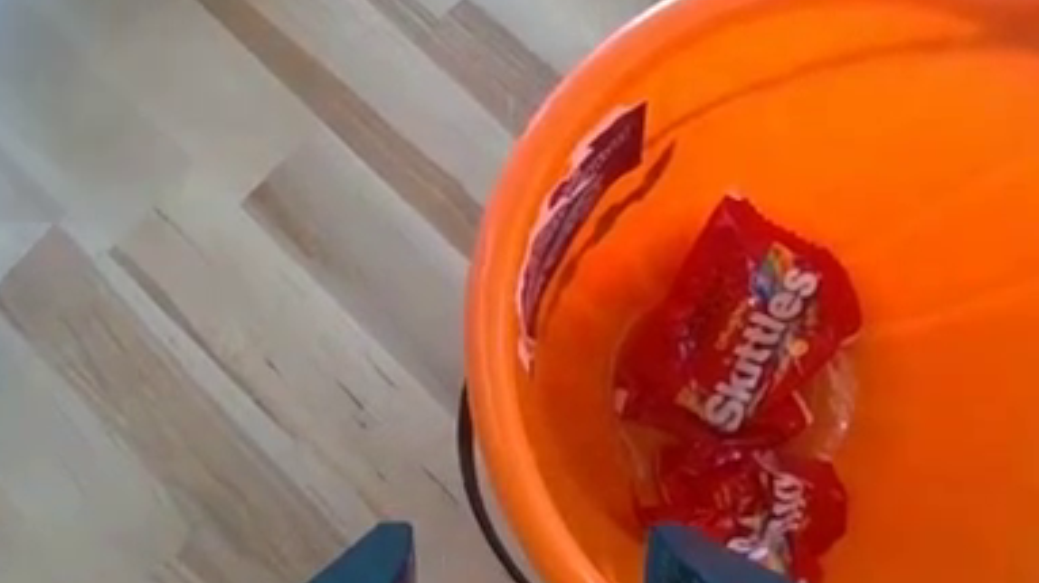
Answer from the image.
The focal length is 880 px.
Operator: If this photo were placed immediately to the left of another photo, would the smaller red packet near x=752, y=321 be closer to the join than to this photo's outer edge?
Robot: yes
Operator: For the slowest grab of the smaller red packet near x=752, y=321, should the gripper parked at the right or left edge of the picture be used?
Robot: left
